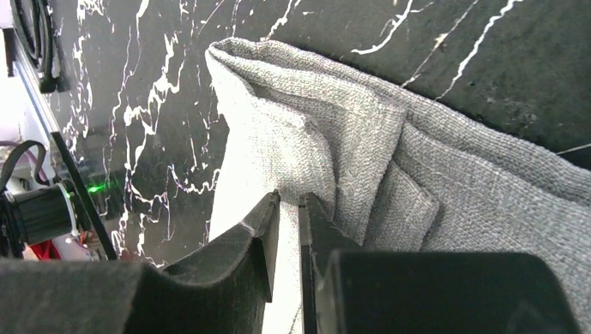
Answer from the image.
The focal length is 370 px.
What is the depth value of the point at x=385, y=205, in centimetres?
12.3 cm

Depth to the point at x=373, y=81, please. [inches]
4.6 in

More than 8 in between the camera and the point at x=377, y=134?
no

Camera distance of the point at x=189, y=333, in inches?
2.2 in

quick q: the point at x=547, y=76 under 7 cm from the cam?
no

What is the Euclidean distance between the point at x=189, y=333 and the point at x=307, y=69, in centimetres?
10.1 cm

